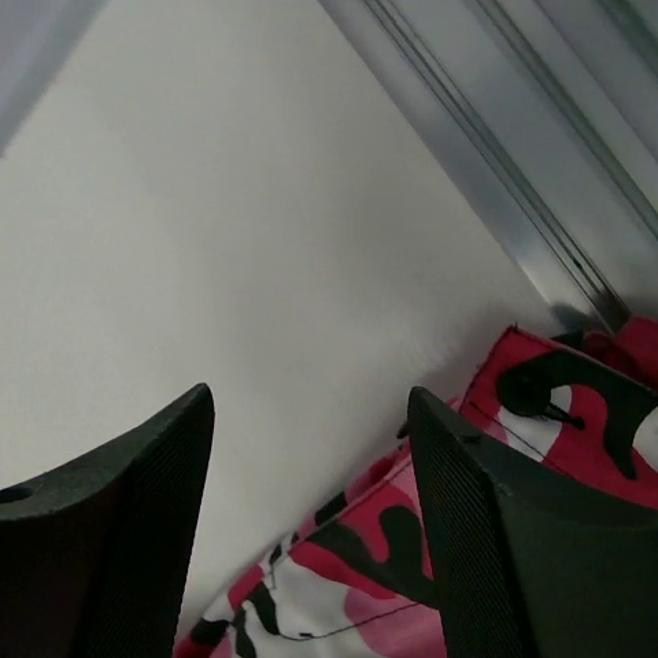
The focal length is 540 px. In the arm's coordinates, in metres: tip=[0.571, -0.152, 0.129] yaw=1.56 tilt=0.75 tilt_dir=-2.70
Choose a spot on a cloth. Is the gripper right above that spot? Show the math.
Cloth: at (344, 588)
Going straight down, the gripper lands at: (394, 326)
Error right in the image ≈ -0.008 m
Error up in the image ≈ -0.108 m
Image right, in the arm's axes = (cos(yaw), sin(yaw)) = (cos(1.56), sin(1.56)) = (0.011, 1.000)
Image up, in the arm's axes = (-sin(yaw), cos(yaw)) = (-1.000, 0.011)
Move = error right × image right + error up × image up = -0.008 × (0.011, 1.000) + (-0.108) × (-1.000, 0.011) = (0.108, -0.009) m
New position = tip + move = (0.571, -0.152) + (0.108, -0.009) = (0.679, -0.161) m
Length of the move = √(0.108² + (-0.009)²) = 0.108 m
Lined up (within 0.02 m)? 0.108 ≥ 0.02, so no
